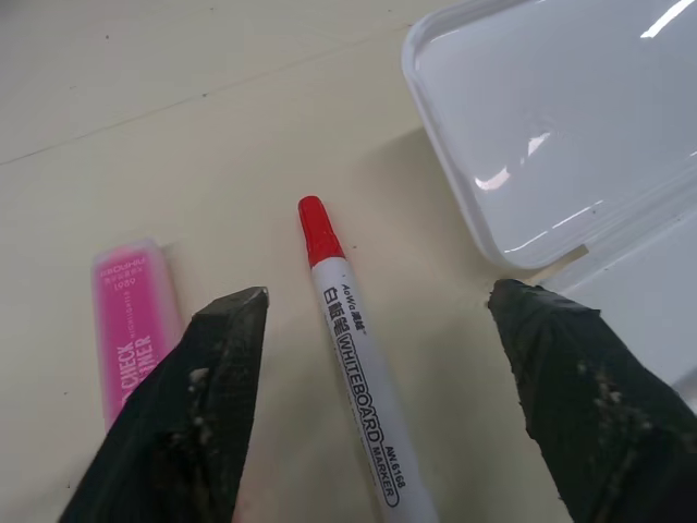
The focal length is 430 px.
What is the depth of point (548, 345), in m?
0.076
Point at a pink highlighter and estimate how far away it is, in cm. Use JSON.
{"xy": [136, 315], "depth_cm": 13.7}
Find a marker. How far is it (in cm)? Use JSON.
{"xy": [403, 495], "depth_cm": 10.9}
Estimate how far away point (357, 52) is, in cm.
23.5
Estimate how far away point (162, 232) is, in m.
0.173
